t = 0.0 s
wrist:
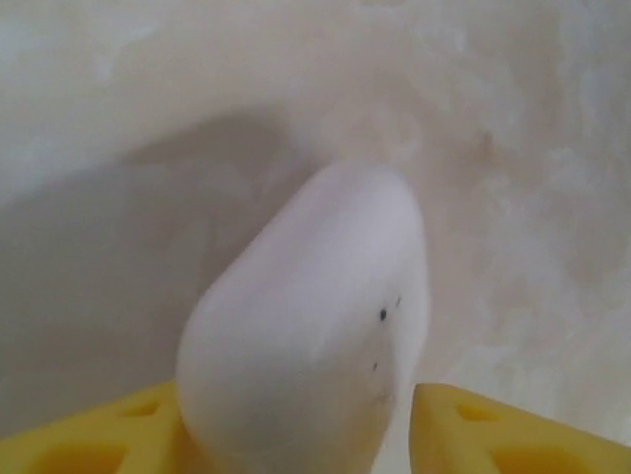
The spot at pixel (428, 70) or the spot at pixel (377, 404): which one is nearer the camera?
the spot at pixel (377, 404)
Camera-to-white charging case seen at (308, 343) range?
2.9in
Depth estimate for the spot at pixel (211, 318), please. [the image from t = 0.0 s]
3.0in
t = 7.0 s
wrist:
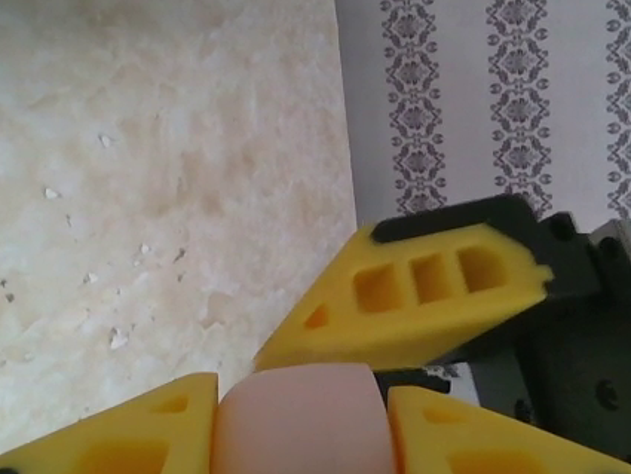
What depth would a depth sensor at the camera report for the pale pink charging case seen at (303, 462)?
3.0in
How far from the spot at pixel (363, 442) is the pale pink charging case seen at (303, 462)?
0.3in
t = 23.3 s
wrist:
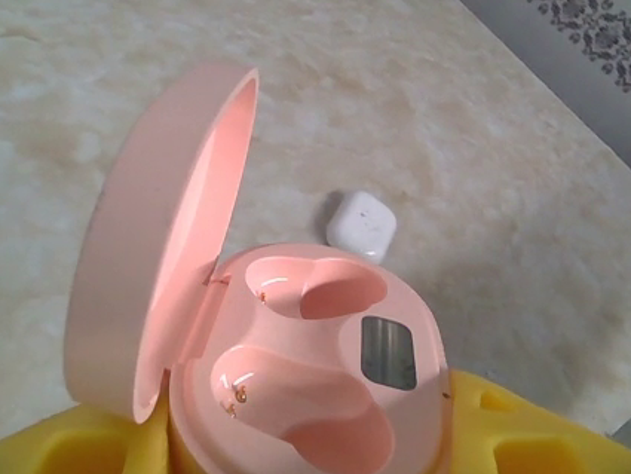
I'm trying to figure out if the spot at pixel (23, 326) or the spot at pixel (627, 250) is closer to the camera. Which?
the spot at pixel (23, 326)
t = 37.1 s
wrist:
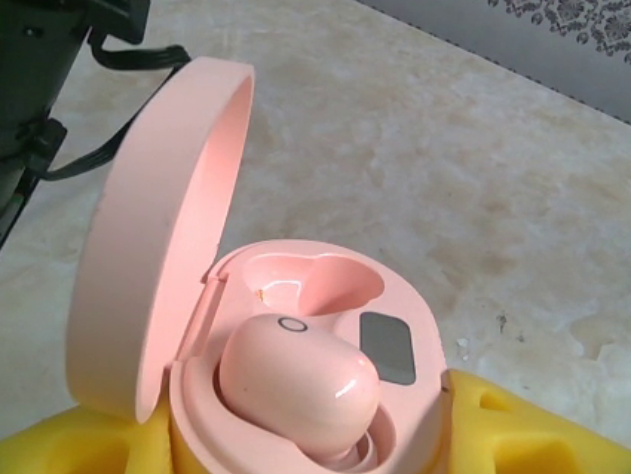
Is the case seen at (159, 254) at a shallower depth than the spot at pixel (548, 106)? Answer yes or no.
yes
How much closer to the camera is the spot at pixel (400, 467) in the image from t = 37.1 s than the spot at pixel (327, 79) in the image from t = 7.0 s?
23.3in
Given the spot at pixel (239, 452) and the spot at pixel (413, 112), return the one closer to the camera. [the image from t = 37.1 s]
the spot at pixel (239, 452)
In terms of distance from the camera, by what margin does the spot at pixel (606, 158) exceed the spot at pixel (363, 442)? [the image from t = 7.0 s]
24.7in
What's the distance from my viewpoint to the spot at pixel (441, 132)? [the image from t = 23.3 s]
22.2in
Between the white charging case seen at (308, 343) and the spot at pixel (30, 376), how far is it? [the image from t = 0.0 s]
1.9in
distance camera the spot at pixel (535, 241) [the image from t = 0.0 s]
6.4in
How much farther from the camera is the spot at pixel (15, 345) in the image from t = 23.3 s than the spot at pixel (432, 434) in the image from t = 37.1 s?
8.0in
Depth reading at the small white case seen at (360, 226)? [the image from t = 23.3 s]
16.0in
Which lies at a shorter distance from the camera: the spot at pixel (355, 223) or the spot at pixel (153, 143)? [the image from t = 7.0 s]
the spot at pixel (153, 143)
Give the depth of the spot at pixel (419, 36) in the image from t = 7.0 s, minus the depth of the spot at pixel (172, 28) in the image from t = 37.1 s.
5.7in
